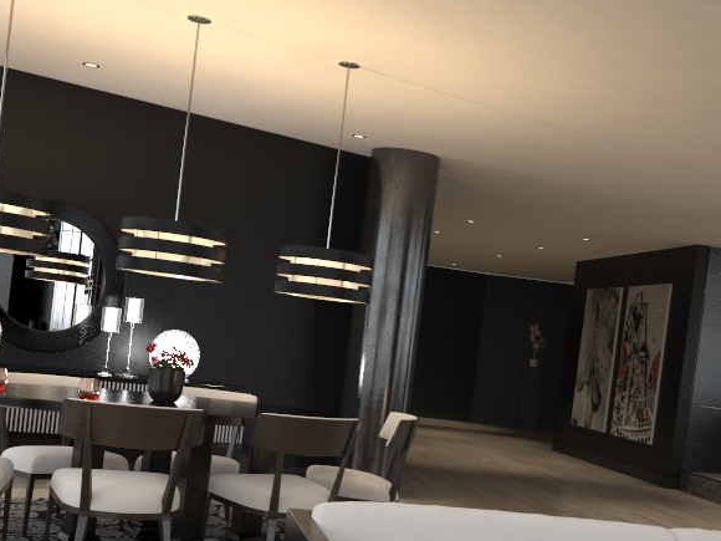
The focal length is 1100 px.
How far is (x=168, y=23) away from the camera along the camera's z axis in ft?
19.8

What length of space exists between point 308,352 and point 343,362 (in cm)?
34

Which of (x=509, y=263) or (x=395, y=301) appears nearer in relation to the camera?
(x=395, y=301)

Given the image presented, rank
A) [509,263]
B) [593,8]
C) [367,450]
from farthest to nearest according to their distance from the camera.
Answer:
[509,263], [367,450], [593,8]

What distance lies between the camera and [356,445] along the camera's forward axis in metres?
8.56

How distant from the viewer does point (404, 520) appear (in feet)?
8.73

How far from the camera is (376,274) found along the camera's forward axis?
8.65 meters

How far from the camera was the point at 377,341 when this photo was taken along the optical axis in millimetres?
8590

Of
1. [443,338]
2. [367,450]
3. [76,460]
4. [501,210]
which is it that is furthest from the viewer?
[443,338]

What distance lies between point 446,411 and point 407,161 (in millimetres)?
11696

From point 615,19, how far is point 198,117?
4.28m

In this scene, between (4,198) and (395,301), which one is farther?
(395,301)

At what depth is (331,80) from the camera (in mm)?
6783

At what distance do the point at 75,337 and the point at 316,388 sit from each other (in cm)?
201

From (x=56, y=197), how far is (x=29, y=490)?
2851 mm

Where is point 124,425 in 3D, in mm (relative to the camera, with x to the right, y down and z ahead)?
(-1024, 681, 4859)

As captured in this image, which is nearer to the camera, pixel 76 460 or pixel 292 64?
pixel 76 460

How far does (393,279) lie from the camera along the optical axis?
28.3 feet

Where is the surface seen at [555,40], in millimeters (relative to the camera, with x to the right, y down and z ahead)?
(932, -1094, 5313)

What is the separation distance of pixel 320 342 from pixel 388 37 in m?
3.80

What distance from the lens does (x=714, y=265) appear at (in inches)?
471

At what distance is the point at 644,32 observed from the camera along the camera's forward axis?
4.99 m

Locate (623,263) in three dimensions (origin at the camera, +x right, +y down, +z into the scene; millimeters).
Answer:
(3373, -105, 13941)
